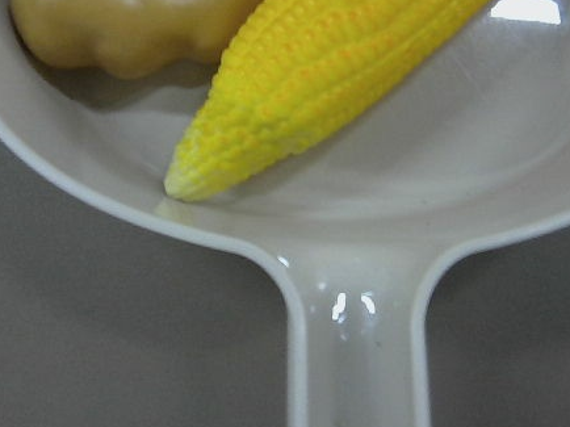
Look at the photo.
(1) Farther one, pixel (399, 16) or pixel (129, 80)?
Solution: pixel (129, 80)
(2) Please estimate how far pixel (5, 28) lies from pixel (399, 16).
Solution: ~109 mm
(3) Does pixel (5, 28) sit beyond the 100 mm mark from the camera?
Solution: yes
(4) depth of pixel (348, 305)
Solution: ~146 mm
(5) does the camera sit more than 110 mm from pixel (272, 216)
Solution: yes
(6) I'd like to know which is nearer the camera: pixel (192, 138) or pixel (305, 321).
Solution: pixel (305, 321)
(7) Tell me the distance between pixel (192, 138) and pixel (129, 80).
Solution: ~36 mm
